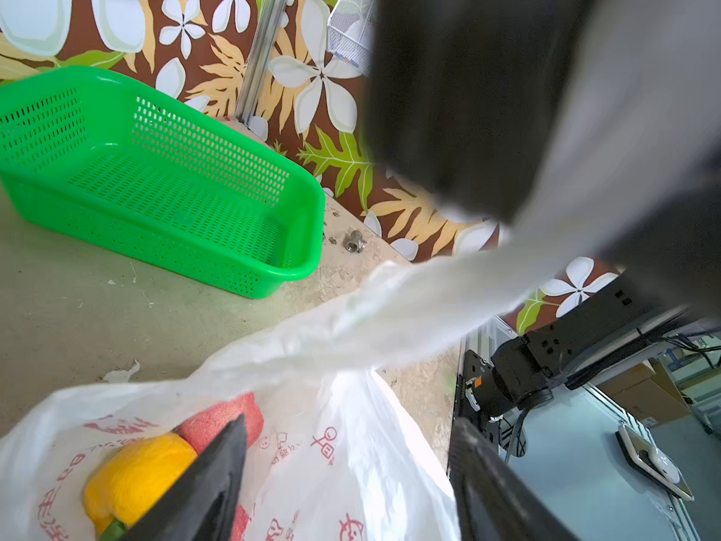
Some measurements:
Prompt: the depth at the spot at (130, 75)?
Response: 49.7 cm

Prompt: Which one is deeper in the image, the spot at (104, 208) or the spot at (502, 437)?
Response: the spot at (502, 437)

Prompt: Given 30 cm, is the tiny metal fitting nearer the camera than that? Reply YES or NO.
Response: NO

